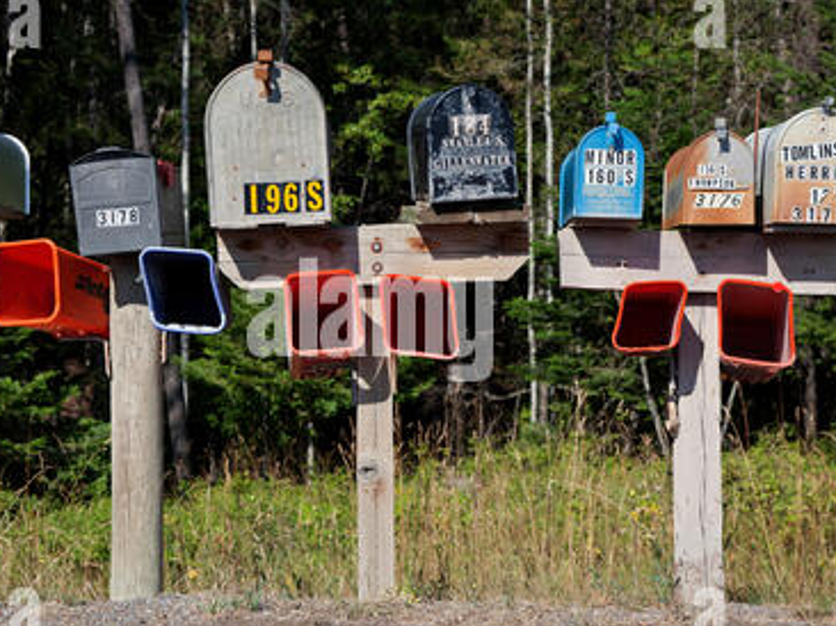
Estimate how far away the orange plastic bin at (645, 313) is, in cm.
734.8
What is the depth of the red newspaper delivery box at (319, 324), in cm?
725.8
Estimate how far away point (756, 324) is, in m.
7.812
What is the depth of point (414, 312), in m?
7.328
